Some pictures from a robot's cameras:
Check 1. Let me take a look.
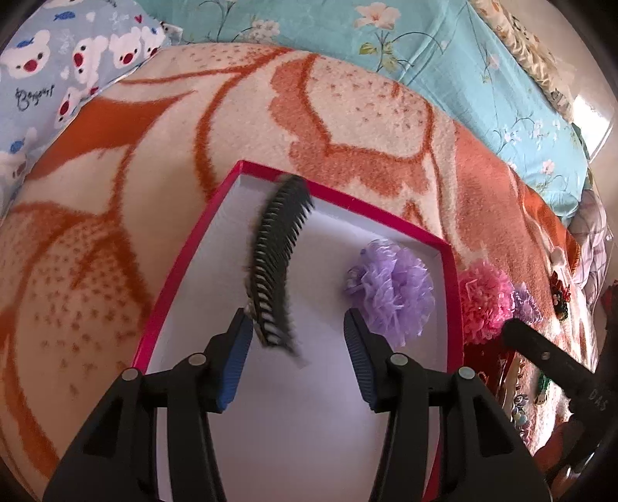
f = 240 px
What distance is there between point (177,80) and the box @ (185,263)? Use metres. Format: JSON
{"estimate_m": 0.273}
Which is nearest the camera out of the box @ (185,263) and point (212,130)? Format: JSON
{"estimate": "box @ (185,263)"}
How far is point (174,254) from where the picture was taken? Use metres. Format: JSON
{"estimate_m": 0.154}
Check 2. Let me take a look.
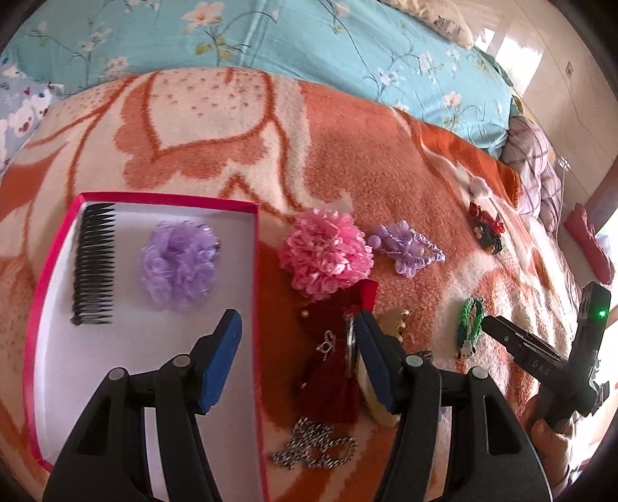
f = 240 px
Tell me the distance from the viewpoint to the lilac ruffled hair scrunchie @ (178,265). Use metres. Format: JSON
{"estimate_m": 0.176}
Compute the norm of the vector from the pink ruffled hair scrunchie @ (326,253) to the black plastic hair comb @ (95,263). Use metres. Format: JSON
{"estimate_m": 0.226}
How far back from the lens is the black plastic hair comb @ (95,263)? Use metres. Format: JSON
{"estimate_m": 0.166}
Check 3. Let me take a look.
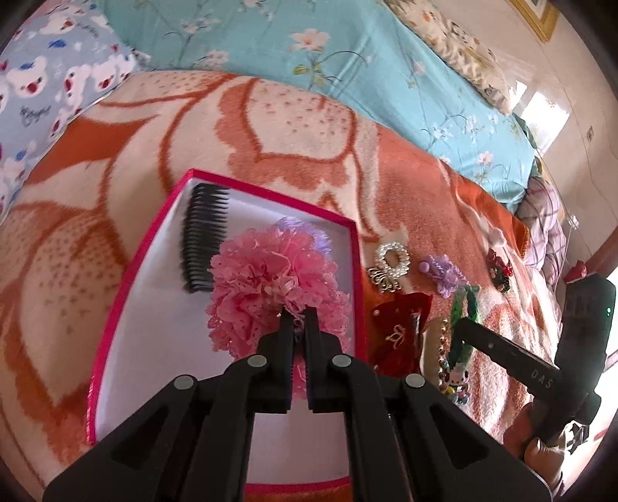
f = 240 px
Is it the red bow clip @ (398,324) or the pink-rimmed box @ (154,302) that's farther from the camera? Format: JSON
{"estimate": "red bow clip"}
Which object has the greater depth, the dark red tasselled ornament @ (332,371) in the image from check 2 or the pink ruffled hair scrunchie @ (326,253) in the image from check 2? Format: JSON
{"estimate": "pink ruffled hair scrunchie"}
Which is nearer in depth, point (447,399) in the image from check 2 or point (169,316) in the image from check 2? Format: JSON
{"estimate": "point (447,399) in the image from check 2"}
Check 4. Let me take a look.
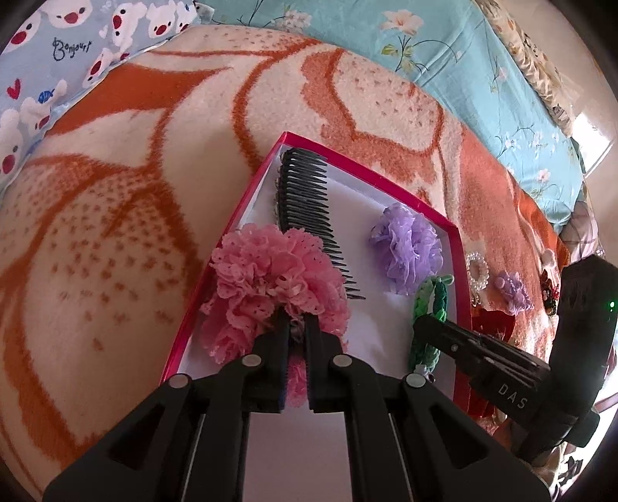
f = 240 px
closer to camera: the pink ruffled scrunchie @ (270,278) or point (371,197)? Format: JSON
{"estimate": "pink ruffled scrunchie @ (270,278)"}
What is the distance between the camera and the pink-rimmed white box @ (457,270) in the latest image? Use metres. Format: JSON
{"estimate_m": 0.204}
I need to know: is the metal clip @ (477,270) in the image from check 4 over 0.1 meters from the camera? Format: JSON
{"estimate": true}
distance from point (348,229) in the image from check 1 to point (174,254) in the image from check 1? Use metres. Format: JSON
{"estimate_m": 0.142}
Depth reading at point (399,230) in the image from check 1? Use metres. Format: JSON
{"estimate_m": 0.203}
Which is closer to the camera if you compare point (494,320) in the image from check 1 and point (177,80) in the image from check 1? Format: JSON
{"estimate": "point (494,320) in the image from check 1"}
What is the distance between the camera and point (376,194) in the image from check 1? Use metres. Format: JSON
{"estimate_m": 0.241}
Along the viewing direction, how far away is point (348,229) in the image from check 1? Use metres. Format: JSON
{"estimate_m": 0.202}
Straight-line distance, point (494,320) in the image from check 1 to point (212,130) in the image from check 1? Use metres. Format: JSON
{"estimate_m": 0.356}
